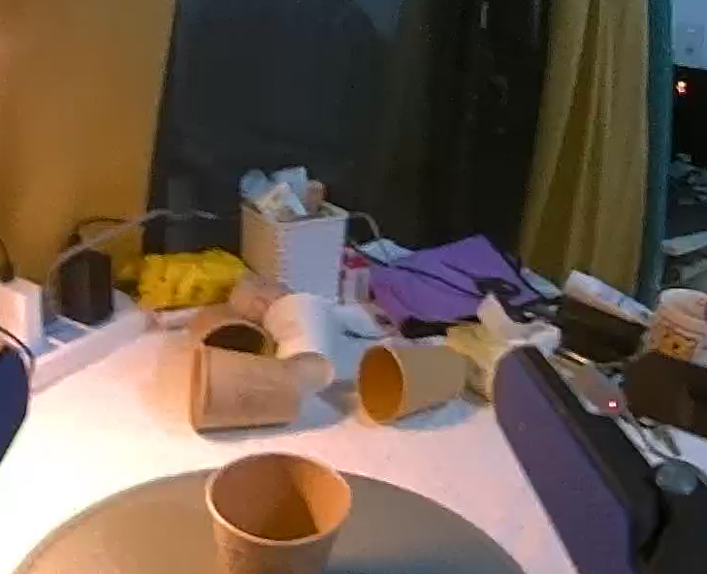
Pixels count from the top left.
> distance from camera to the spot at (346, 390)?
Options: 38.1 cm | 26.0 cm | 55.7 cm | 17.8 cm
55.7 cm
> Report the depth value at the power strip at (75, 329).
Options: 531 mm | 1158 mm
531 mm
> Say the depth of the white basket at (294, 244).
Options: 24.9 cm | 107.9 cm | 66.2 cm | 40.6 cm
66.2 cm
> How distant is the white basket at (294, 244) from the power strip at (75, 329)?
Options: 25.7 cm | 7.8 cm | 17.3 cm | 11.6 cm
25.7 cm
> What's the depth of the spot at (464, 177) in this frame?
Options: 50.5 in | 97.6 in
50.5 in
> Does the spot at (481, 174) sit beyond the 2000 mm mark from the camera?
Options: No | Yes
No
